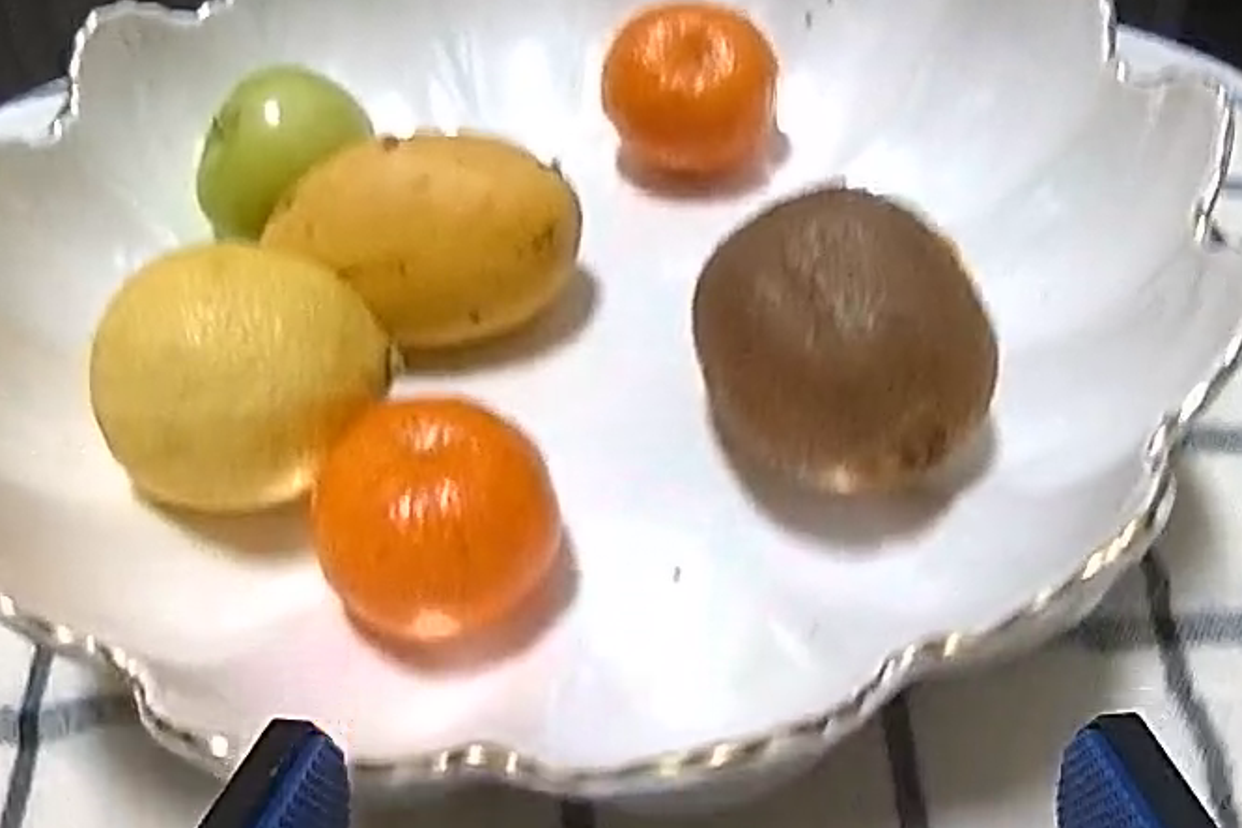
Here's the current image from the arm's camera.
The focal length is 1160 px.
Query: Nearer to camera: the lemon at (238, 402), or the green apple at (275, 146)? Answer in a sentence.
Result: The closer one is the lemon.
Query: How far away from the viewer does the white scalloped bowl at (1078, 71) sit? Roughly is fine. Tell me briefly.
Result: About 0.26 m from the camera.
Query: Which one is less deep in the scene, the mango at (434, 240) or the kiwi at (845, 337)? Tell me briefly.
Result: Should be the kiwi.
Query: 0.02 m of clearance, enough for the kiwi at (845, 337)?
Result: Nope
